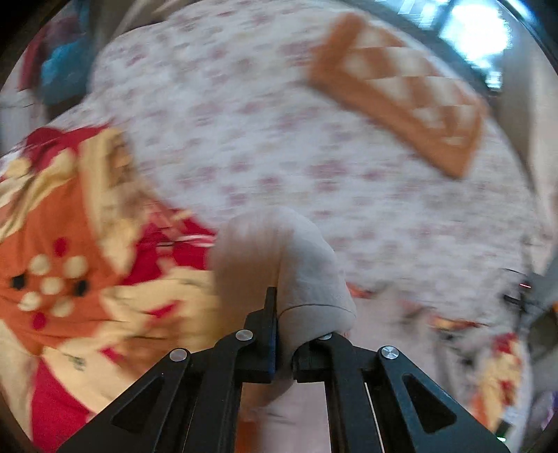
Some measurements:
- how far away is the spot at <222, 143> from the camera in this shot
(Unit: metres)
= 0.314
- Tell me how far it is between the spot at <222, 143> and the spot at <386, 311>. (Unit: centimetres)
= 50.5
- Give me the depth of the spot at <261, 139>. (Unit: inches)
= 12.2
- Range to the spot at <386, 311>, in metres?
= 0.458
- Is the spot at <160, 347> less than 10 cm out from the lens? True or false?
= False.
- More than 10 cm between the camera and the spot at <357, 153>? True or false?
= True.
